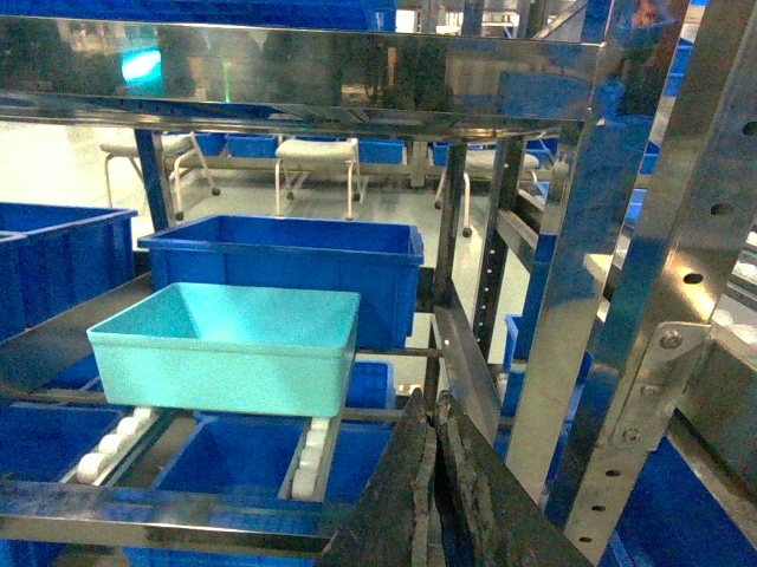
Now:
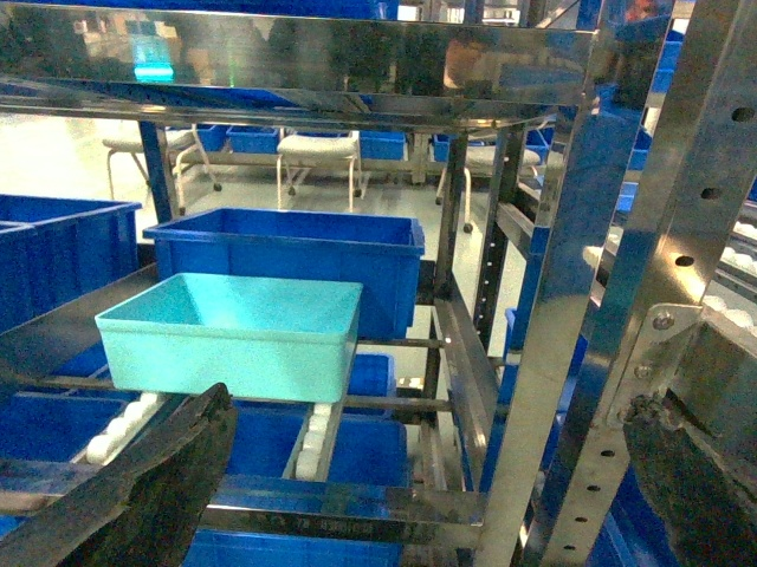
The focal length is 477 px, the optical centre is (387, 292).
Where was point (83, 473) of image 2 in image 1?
[72, 493]
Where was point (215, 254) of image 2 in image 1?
[211, 264]
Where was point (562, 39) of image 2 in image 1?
[565, 51]
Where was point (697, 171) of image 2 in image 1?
[707, 186]
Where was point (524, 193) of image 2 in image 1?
[524, 200]
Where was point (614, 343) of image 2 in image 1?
[620, 361]
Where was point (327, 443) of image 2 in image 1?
[324, 459]
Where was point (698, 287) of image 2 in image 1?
[707, 305]
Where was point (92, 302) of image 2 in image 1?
[86, 313]
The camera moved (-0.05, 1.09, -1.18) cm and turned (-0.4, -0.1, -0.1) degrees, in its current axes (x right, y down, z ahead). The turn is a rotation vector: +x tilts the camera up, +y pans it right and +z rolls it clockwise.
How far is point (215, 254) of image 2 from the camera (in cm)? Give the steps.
In image 1: (211, 264)
Lens distortion: small
Corrected for the turn = (211, 264) rotated by (0.4, 0.1, 0.1) degrees = (212, 260)
Shift in y = 260 - 254 = 6 px, too small to triangulate
Depth by eye ≈ 82.2 cm
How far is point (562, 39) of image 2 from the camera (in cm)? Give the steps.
In image 1: (565, 51)
Lens distortion: small
Corrected for the turn = (565, 51) rotated by (0.4, 0.1, 0.1) degrees = (567, 47)
Shift in y = 47 - 39 = 8 px, too small to triangulate
Depth by eye ≈ 24.4 cm
